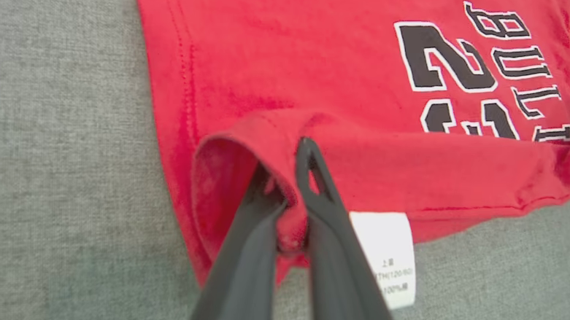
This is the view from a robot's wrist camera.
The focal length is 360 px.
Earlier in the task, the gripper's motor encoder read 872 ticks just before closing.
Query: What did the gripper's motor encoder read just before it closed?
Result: 872 ticks
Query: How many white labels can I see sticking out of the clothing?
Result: One
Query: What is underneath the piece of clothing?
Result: A grey, fabric-like surface
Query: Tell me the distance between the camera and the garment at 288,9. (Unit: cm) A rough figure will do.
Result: 18 centimeters
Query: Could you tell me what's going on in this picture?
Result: A dark gripper is pinching the edge of a red Bulls number 23 jersey that lies on a grey fabric surface, with a white label showing.
